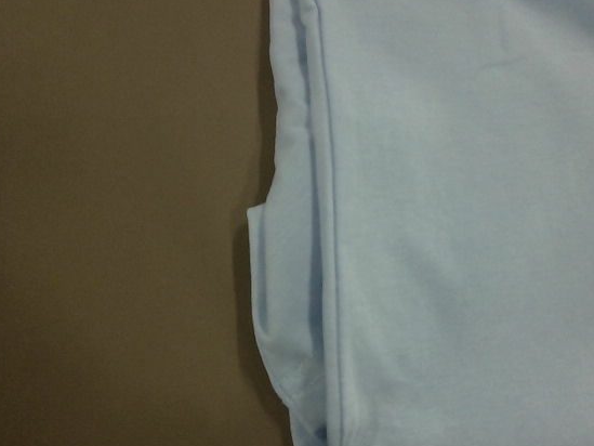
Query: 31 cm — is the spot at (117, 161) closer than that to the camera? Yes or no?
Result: Yes.
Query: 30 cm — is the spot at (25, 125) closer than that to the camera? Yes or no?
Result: Yes.
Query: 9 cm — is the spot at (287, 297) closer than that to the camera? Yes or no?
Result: No.
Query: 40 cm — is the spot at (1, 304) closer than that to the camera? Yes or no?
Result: Yes.
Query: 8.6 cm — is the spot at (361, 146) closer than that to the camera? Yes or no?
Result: No.
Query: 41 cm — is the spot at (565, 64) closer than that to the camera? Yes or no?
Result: Yes.
